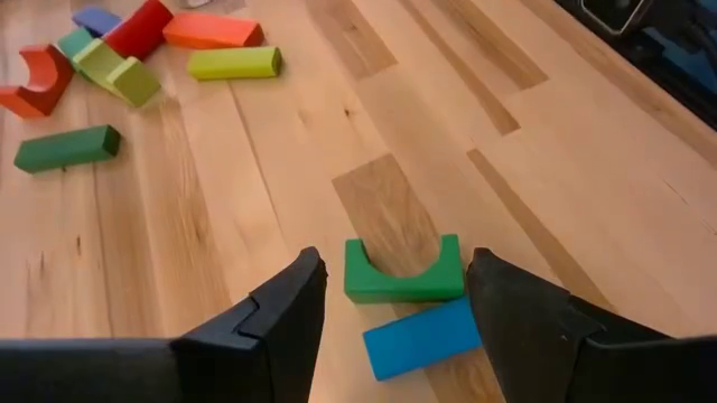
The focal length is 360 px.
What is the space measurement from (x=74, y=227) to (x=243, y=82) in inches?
6.64

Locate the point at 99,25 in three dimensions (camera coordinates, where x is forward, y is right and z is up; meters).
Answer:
(0.344, -0.252, 0.172)

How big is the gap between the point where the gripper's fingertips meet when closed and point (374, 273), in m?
0.079

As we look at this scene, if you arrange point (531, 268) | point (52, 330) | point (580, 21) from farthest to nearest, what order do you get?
point (580, 21)
point (52, 330)
point (531, 268)

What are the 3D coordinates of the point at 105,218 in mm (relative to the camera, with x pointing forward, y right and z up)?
(262, -187, -10)

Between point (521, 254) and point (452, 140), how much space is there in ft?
0.294

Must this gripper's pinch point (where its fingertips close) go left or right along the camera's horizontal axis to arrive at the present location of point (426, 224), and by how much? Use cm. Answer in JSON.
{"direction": "right", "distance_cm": 3.0}

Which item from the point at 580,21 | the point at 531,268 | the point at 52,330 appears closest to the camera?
the point at 531,268

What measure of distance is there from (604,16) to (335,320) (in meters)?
0.283

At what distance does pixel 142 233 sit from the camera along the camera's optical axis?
9.91 inches

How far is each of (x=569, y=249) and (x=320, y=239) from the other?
0.147 metres

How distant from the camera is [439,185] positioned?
9.34 inches

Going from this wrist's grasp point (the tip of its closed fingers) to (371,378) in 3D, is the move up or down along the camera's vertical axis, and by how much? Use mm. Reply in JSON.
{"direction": "down", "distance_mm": 73}

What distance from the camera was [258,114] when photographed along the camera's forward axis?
0.287m

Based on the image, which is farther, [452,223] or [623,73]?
[623,73]

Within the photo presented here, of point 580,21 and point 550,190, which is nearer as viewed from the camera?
point 550,190

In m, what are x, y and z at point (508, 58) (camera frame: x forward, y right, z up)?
(0.278, 0.112, 0.113)

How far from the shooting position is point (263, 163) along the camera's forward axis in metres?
0.264

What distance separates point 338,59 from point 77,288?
0.830ft

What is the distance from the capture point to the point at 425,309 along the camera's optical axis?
0.202 meters

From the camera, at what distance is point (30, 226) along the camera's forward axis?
268mm

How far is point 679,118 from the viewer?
235 millimetres

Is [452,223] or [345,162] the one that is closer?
[452,223]

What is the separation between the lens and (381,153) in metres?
0.255

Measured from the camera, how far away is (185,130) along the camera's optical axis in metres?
0.290

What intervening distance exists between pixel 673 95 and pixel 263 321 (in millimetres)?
304

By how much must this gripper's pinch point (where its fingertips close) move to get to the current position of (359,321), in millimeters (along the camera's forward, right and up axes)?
(96, -12, -47)
